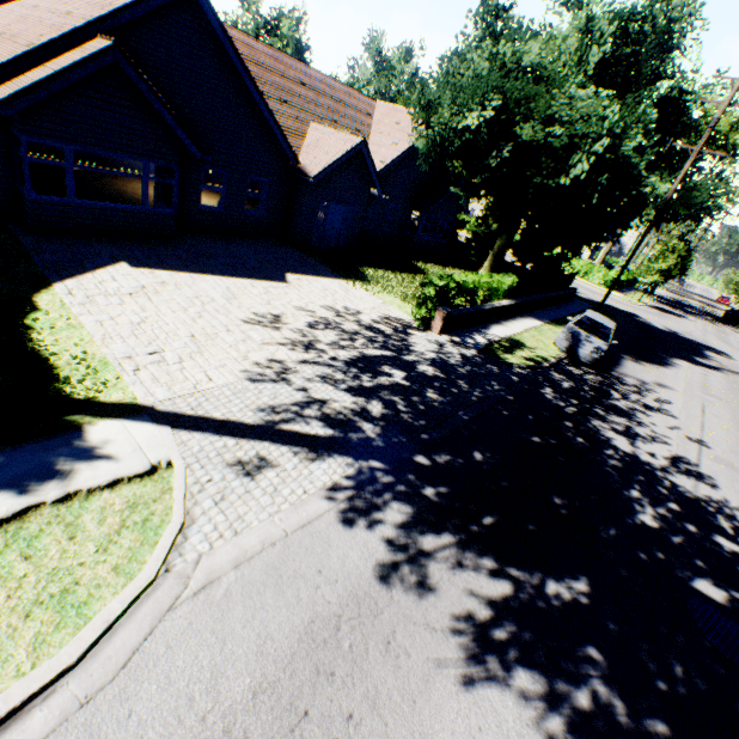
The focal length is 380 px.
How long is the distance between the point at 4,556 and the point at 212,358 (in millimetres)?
4969

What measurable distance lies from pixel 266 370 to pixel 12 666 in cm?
598

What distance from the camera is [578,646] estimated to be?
208 inches

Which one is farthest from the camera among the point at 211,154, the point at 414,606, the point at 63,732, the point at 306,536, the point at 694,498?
the point at 211,154

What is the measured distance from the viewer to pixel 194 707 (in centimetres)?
362

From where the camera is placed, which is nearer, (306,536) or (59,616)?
(59,616)

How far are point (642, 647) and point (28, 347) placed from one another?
11.3m

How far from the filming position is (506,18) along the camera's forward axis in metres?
16.2

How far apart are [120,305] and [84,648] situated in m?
7.73

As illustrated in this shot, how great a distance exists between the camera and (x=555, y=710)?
178 inches

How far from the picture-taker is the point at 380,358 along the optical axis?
10942mm

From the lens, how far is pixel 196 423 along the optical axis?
6617 mm

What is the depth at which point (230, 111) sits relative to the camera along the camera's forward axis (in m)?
14.4

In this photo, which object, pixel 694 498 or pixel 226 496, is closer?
pixel 226 496

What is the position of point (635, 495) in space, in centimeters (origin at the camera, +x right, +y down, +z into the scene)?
(611, 289, 884)

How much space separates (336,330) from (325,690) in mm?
8928

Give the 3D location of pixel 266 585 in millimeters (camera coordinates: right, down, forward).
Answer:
(-1273, 2647, 4734)

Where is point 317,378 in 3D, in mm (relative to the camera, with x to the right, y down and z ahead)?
(-1233, 205, 9034)

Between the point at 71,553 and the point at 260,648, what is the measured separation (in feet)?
7.79

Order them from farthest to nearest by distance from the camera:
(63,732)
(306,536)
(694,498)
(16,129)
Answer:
(16,129) > (694,498) > (306,536) > (63,732)

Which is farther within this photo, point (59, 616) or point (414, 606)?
point (414, 606)

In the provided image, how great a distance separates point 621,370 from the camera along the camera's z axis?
17055mm

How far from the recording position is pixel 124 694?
3.55m
